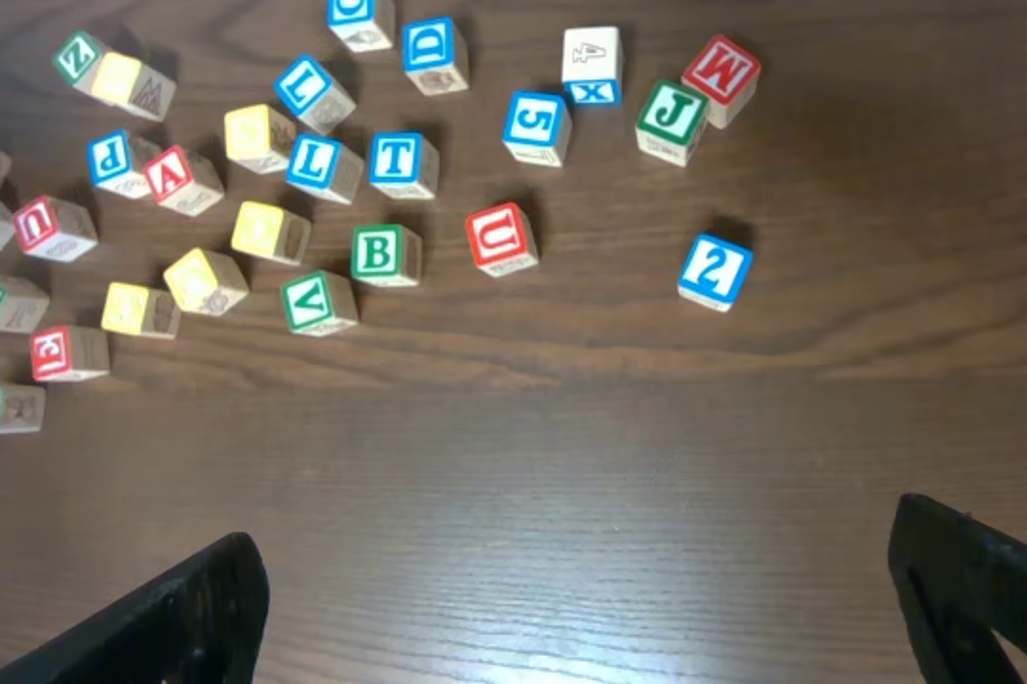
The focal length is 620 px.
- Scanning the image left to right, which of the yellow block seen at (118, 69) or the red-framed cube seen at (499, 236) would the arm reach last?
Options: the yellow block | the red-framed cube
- the red-framed cube
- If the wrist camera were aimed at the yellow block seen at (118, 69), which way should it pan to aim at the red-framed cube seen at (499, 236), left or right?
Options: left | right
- right
